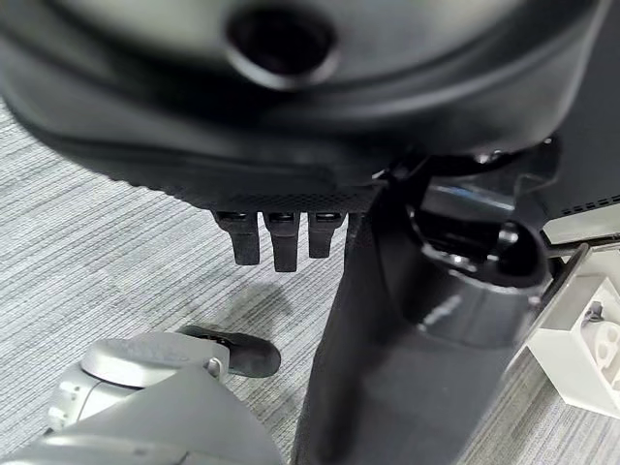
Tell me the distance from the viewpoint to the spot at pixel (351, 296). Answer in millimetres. approximately 82 millimetres
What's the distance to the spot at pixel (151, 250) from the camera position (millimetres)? approximately 544 millimetres
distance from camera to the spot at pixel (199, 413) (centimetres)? approximately 13.9 centimetres
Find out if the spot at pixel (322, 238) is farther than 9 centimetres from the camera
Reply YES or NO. YES
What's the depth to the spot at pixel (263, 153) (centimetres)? approximately 6.1 centimetres
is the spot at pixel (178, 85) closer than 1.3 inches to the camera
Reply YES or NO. NO
